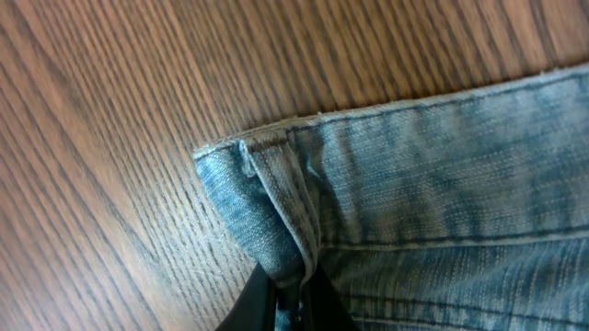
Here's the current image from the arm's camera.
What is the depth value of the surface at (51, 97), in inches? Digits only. 4.5
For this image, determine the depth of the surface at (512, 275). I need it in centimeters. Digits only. 8.3
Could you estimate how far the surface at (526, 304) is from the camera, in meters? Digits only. 0.083
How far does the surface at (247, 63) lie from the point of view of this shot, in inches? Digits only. 3.7
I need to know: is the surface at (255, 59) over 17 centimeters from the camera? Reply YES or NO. NO
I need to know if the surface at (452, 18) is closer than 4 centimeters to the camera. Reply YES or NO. NO
